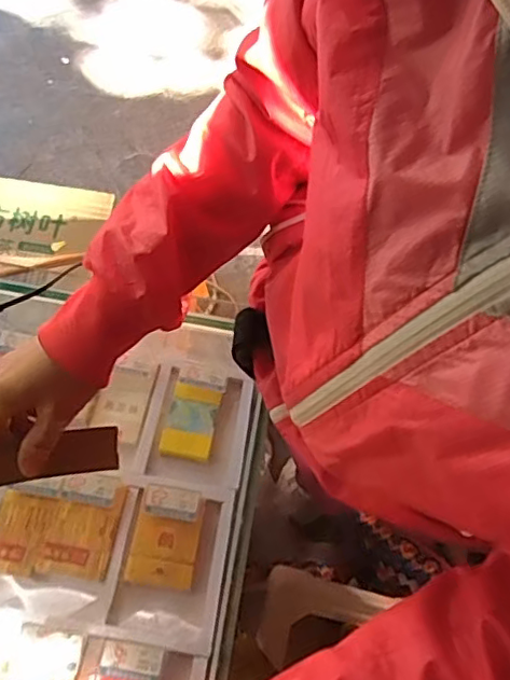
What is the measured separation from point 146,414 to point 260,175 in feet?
1.26

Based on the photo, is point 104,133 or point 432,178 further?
point 104,133

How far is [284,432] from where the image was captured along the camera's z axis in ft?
1.56

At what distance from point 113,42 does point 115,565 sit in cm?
126.6

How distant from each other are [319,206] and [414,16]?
91 millimetres

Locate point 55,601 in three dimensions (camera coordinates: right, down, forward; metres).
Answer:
(-0.186, 0.240, 0.619)

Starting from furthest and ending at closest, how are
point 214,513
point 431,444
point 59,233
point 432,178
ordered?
point 59,233 > point 214,513 > point 431,444 > point 432,178

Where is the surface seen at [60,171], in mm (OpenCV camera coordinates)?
(-457, -397, 1407)

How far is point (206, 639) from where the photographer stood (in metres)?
0.62

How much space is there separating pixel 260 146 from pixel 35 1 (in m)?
1.38

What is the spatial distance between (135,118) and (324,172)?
1.29 m

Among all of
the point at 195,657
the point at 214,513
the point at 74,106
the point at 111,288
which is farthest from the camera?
the point at 74,106

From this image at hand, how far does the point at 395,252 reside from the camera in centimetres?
24.8

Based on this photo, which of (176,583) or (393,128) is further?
(176,583)

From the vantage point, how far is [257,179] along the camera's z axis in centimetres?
40.2

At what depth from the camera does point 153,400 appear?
0.72 meters

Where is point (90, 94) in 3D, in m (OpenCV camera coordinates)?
(-0.403, -0.599, 1.431)

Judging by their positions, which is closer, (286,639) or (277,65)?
(277,65)

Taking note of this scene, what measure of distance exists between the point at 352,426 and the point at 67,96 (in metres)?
1.38

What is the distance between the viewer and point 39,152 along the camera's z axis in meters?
1.41

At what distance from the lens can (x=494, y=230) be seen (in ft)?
0.73

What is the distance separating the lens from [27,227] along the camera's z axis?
793mm

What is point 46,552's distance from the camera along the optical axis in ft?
2.06
